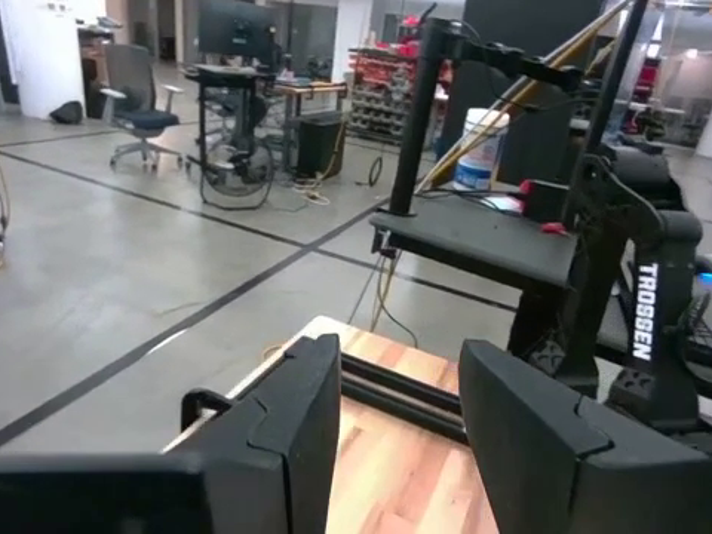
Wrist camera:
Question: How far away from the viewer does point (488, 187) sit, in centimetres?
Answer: 127.8 centimetres

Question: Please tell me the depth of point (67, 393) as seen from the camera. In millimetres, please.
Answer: 1812 millimetres

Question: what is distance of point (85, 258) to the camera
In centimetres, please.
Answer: 280.2 centimetres

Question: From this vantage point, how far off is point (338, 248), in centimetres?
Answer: 334.8 centimetres

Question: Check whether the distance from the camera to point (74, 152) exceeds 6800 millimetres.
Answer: No

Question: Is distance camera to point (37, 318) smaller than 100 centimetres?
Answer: No

